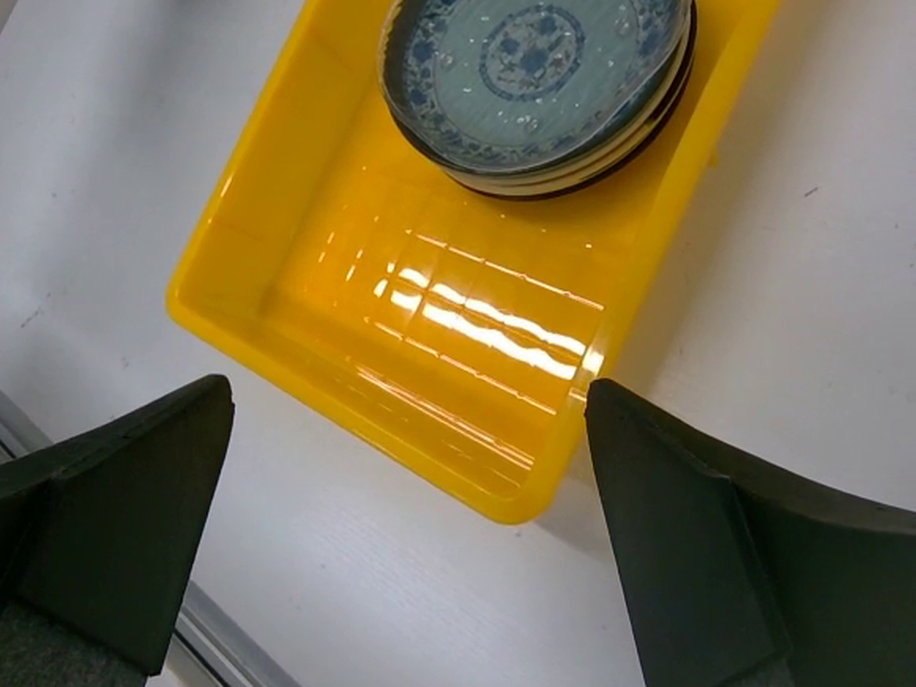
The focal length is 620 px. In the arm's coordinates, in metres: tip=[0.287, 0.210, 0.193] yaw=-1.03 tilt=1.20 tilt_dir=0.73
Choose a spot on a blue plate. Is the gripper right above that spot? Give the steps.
Blue plate: at (530, 44)
Spot straight below the gripper: (543, 433)
Offset right in the picture ≈ 0.000 m
Offset up in the picture ≈ 0.196 m
Picture right, in the arm's axes = (cos(yaw), sin(yaw)) = (cos(-1.03), sin(-1.03)) = (0.515, -0.857)
Picture up, in the arm's axes = (-sin(yaw), cos(yaw)) = (0.857, 0.515)
Move = offset right * picture right + offset up * picture up = 0.000 * (0.515, -0.857) + 0.196 * (0.857, 0.515) = (0.168, 0.101) m
Goal = tip + move = (0.287, 0.210) + (0.168, 0.101) = (0.455, 0.311) m
Length of the move = sqrt(0.168^2 + 0.101^2) = 0.196 m
Lined up (within 0.02 m)? 0.196 >= 0.02, so no
